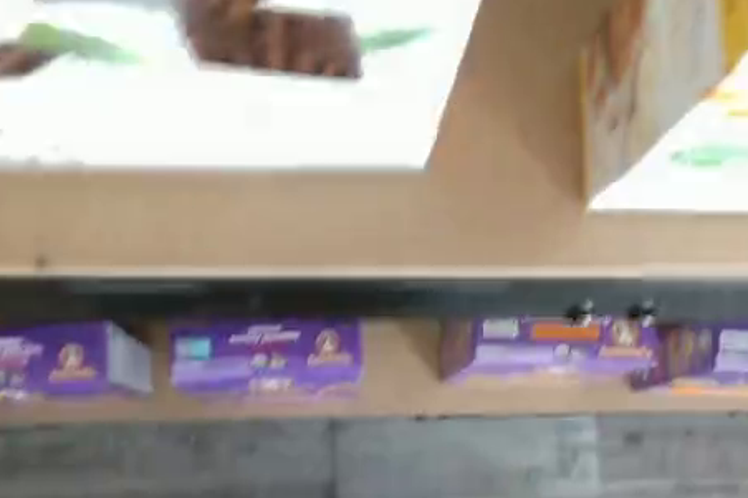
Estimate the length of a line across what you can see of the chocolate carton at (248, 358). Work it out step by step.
Real size ≈ 13.5 cm
Edges: (172, 358), (361, 358)
Apparent size = 361 - 172 = 189 px
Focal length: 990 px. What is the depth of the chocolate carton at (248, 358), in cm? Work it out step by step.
Depth = focal length * real size / apparent size = 990 * 13.5 / 189 = 70.7 cm
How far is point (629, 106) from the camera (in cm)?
23.9
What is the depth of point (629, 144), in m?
0.24
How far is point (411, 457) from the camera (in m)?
0.98
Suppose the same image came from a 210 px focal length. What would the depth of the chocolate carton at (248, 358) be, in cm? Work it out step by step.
Depth = focal length * real size / apparent size = 210 * 13.5 / 189 = 15.0 cm
